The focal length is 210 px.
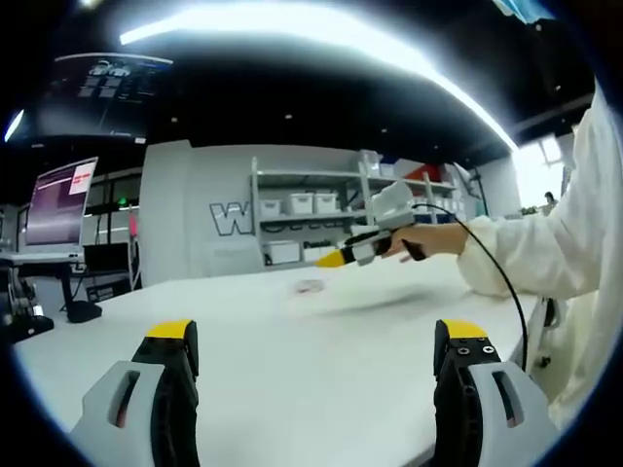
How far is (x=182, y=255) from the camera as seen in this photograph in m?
3.053

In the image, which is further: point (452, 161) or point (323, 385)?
point (452, 161)

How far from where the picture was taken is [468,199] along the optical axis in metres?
4.436

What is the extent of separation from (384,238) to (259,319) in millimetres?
249

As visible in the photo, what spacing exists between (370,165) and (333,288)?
3.766 meters

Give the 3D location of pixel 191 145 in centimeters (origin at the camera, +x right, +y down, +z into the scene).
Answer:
(-261.9, -191.2, 349.7)

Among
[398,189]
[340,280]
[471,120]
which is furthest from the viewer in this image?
[471,120]

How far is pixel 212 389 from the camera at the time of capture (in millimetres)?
120

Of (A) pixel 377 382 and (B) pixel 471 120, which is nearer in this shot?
(A) pixel 377 382

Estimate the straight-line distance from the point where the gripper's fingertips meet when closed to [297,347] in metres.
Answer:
0.116

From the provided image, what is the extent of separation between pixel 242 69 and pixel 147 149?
2700 millimetres

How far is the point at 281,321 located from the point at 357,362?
0.558 feet

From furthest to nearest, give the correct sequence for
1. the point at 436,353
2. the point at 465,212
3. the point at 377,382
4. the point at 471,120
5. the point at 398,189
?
the point at 465,212, the point at 471,120, the point at 398,189, the point at 377,382, the point at 436,353

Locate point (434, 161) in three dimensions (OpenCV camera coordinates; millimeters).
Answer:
(3476, -2182, 5022)

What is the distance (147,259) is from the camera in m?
2.746

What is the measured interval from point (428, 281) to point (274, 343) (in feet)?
1.253

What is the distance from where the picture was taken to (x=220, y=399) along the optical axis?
10.9 centimetres

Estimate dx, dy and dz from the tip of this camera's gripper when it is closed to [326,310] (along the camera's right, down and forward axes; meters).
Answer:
(0.022, 0.080, 0.219)

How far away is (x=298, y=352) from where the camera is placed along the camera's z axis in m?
0.197

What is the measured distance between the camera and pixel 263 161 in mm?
3973

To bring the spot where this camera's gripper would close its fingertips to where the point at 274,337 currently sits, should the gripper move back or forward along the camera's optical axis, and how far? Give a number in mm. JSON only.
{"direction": "forward", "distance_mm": 118}

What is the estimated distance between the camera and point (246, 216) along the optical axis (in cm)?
370.0

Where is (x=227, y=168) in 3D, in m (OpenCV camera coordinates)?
(-1.733, -1.323, 3.671)

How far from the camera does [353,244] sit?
0.336m

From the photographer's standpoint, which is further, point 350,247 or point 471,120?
point 471,120

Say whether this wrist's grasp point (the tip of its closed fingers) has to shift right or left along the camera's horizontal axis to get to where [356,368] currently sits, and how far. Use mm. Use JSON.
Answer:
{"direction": "right", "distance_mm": 39}

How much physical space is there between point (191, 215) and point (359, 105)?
12.144 feet
